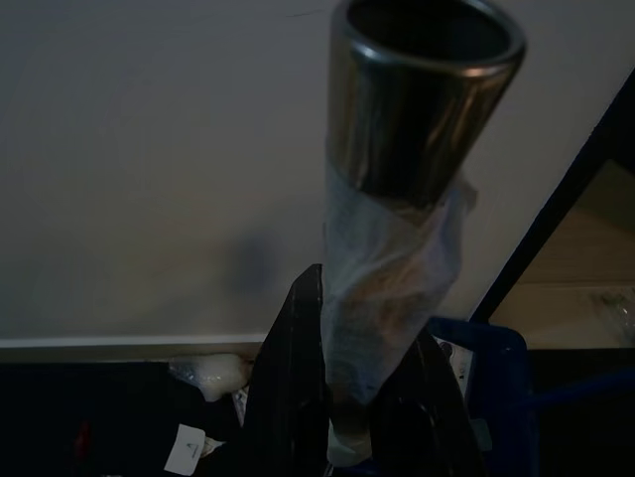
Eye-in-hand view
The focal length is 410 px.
From where the picture was taken, the point at (286, 370) is about 6.5 centimetres away.
The photo places the point at (202, 375) at a depth of 61.3 centimetres.
Between the point at (286, 370) and the point at (244, 17), the distance is 26.7 centimetres.
